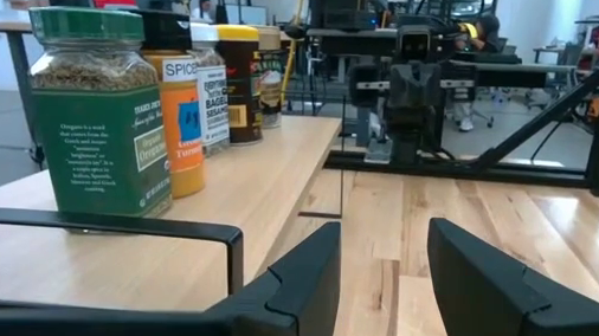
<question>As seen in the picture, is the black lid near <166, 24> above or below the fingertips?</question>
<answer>Above</answer>
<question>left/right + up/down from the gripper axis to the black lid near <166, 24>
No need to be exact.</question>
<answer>Left 0.12 meters, then up 0.06 meters</answer>
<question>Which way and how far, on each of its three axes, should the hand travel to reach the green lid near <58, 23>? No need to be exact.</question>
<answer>Left 0.14 meters, then up 0.06 meters, then forward 0.08 meters</answer>
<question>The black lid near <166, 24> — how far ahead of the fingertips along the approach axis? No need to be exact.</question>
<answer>0.13 meters</answer>
